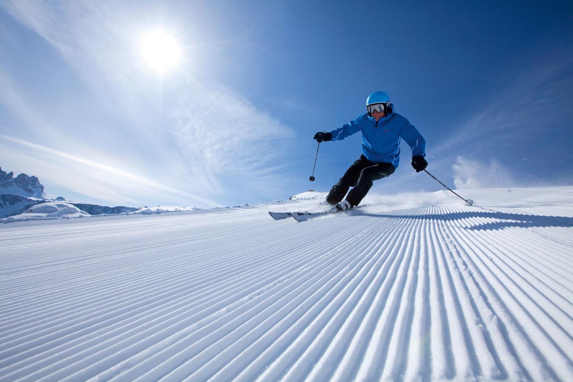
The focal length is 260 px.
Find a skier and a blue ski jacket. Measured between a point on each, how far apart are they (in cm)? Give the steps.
Skier: at (374, 149), depth ≈ 385.8 cm
Blue ski jacket: at (384, 137), depth ≈ 371.2 cm
Difference across the image ≈ 17.9 cm
Depth difference = 385.8 - 371.2 = 14.6 cm
Distance = sqrt(difference across the image^2 + depth difference^2) = sqrt(17.9^2 + 14.6^2) = 23.1 cm
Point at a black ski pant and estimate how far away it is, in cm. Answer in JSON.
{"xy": [358, 181], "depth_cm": 356.1}
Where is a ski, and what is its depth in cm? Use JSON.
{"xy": [317, 214], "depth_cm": 341.0}
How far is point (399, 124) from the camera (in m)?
3.609
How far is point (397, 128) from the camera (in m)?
3.624
